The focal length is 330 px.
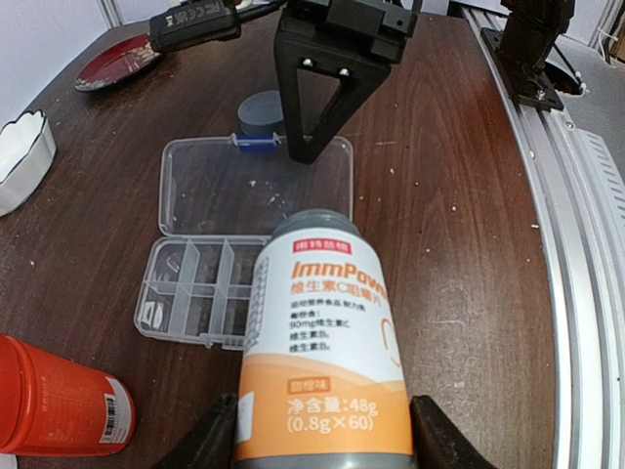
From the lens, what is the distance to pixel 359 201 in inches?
9.00

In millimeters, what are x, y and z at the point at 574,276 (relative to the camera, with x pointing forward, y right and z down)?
(191, 185, 23)

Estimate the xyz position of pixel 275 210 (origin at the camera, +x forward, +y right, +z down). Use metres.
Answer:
(0.216, -0.030, -0.023)

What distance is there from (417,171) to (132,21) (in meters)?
0.746

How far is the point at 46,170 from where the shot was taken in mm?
264

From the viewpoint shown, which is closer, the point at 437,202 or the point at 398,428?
the point at 398,428

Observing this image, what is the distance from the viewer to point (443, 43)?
0.361 meters

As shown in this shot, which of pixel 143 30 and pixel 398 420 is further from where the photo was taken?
pixel 143 30

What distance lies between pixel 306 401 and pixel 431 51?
1.370ft

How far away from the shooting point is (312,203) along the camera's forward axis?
0.214 m

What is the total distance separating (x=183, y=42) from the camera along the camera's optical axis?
0.151 metres

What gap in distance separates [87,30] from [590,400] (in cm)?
92.3

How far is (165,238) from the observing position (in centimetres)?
21.1

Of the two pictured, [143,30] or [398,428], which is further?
[143,30]

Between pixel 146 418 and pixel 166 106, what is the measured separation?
297 millimetres

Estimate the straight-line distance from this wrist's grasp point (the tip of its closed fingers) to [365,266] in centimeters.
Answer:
5.0

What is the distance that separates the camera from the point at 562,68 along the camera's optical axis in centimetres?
33.8

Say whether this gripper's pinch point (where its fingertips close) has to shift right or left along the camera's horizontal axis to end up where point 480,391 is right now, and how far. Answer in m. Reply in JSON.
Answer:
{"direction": "right", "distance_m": 0.090}

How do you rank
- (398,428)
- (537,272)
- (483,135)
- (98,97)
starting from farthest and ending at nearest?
(98,97) → (483,135) → (537,272) → (398,428)

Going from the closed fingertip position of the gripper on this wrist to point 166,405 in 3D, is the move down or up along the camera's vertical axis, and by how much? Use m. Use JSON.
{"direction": "down", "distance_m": 0.041}

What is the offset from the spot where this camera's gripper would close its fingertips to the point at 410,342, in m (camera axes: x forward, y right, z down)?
(0.085, 0.050, 0.003)

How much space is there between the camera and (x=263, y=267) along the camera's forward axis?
0.367 ft

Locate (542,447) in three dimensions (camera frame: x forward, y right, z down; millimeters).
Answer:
(138, 130, 119)

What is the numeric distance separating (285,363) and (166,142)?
26.8 cm

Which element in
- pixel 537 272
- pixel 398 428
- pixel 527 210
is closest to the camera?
pixel 398 428

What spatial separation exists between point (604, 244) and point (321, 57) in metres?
0.256

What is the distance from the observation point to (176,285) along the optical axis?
19.2cm
